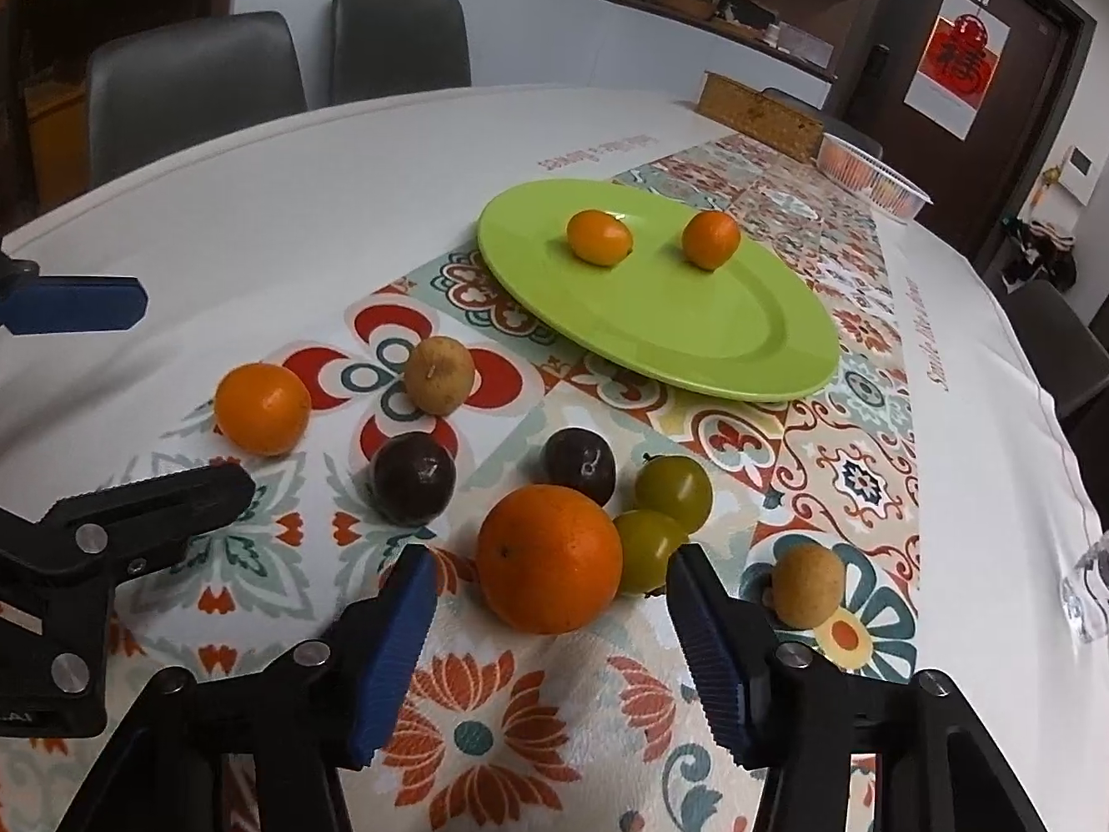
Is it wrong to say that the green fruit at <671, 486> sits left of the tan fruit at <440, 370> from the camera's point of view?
yes
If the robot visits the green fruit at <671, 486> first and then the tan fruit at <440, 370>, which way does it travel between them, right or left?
left
